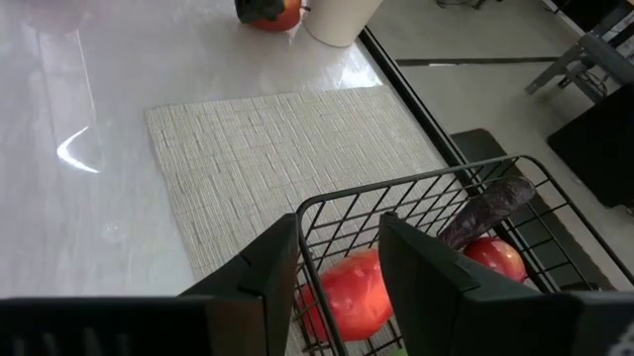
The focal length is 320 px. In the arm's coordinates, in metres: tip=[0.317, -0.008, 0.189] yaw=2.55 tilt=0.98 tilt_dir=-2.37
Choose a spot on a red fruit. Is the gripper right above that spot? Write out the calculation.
Red fruit: pixel (349, 291)
Going straight down, the gripper lands at: (257, 326)
Gap right in the image ≈ 0.060 m
Gap up in the image ≈ 0.020 m
Image right, in the arm's axes = (cos(yaw), sin(yaw)) = (cos(2.55), sin(2.55)) = (-0.830, 0.558)
Image up, in the arm's axes = (-sin(yaw), cos(yaw)) = (-0.558, -0.830)
Move = gap right × image right + gap up × image up = 0.060 × (-0.830, 0.558) + 0.020 × (-0.558, -0.830) = (-0.061, 0.017) m
New position = tip + move = (0.317, -0.008) + (-0.061, 0.017) = (0.256, 0.009) m
Length of the move = √((-0.061)² + 0.017²) = 0.063 m
Lined up (within 0.02 m)? 0.063 ≥ 0.02, so no
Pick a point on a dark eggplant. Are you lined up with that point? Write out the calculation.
Dark eggplant: pixel (492, 210)
Going straight down, the gripper lands at: (257, 326)
Gap right in the image ≈ 0.204 m
Gap up in the image ≈ 0.100 m
Image right, in the arm's axes = (cos(yaw), sin(yaw)) = (cos(2.55), sin(2.55)) = (-0.830, 0.558)
Image up, in the arm's axes = (-sin(yaw), cos(yaw)) = (-0.558, -0.830)
Move = gap right × image right + gap up × image up = 0.204 × (-0.830, 0.558) + 0.100 × (-0.558, -0.830) = (-0.225, 0.031) m
New position = tip + move = (0.317, -0.008) + (-0.225, 0.031) = (0.092, 0.023) m
Length of the move = √((-0.225)² + 0.031²) = 0.227 m
Lined up (within 0.02 m)? 0.227 ≥ 0.02, so no
